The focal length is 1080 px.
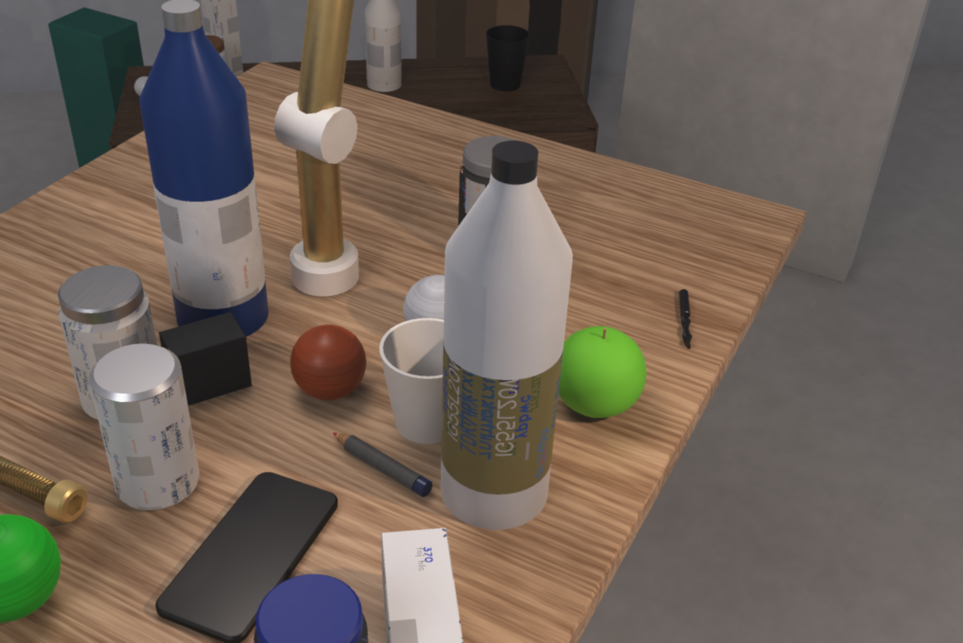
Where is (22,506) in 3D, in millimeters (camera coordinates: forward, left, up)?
(853, 362, -146)

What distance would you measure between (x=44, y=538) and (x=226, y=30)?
146.5 centimetres

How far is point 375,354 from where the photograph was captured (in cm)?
101.8

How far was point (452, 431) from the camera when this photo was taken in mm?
812

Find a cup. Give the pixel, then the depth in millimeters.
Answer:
(414, 391), 878 millimeters

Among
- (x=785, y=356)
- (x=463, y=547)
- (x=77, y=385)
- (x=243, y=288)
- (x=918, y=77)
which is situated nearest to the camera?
(x=463, y=547)

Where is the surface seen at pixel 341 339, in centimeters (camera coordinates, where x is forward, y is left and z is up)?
(93.3, 12.1, -1.5)

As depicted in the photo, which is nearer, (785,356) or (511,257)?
(511,257)

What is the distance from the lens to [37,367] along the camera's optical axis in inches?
38.80

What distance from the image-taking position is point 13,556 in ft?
2.394

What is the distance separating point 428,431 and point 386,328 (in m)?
0.168

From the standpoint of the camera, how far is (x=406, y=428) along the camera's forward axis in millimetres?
919

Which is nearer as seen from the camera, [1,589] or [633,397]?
[1,589]

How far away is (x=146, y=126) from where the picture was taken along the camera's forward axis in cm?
90.5

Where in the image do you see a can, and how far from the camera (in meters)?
(145, 425), 0.797 meters

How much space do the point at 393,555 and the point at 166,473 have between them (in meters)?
0.207

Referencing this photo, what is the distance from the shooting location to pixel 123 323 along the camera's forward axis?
873 mm

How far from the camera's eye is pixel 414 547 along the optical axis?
2.457ft

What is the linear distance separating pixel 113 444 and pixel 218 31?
1.381 metres
